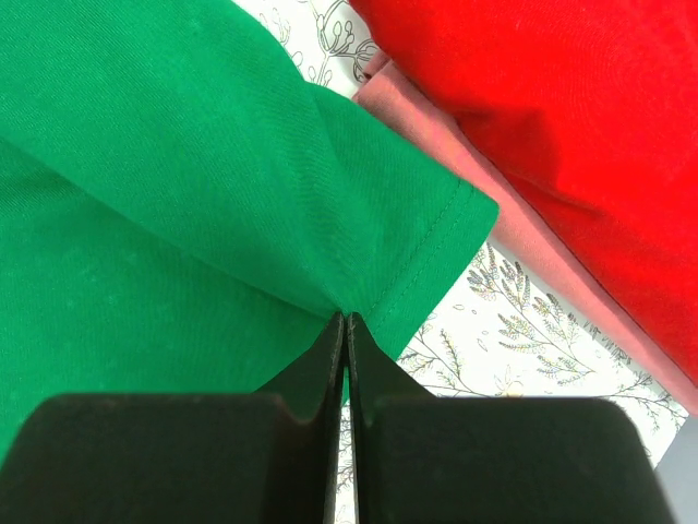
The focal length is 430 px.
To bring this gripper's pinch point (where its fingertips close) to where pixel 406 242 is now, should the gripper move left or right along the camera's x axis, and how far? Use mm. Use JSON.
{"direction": "right", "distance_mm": 22}

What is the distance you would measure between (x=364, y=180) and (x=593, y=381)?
178 mm

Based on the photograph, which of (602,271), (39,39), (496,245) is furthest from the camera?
(496,245)

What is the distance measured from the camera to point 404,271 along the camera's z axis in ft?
0.50

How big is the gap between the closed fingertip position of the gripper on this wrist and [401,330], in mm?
22

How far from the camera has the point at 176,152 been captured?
0.429ft

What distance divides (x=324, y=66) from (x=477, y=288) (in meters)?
0.12

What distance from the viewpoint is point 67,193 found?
0.493 ft

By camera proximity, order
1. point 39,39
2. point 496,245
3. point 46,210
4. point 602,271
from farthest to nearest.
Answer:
point 496,245
point 602,271
point 46,210
point 39,39

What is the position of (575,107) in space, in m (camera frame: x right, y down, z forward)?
(0.073, -0.052, 0.138)

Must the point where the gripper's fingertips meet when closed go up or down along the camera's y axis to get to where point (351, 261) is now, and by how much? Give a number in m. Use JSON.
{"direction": "up", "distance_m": 0.021}

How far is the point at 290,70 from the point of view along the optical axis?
14.1 cm

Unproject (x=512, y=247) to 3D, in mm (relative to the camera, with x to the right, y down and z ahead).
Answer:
(74, -9, 194)

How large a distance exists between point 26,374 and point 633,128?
23.1 cm

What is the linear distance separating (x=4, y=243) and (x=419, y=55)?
6.14 inches

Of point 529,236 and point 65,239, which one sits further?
point 529,236

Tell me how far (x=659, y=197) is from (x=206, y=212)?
0.16 metres

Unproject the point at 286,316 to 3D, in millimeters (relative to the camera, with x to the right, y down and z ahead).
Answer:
(-26, 20, 174)

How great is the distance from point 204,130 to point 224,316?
0.07 m

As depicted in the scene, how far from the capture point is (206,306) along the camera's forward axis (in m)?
0.17

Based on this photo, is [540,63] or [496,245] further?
[496,245]

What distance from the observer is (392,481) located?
3.0 cm

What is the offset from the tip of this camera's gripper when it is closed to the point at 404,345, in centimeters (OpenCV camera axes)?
(2.1, 1.0, 0.8)

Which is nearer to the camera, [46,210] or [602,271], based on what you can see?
[46,210]

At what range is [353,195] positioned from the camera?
0.15 m

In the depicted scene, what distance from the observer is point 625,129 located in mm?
143

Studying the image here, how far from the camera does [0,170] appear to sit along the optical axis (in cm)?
14.4
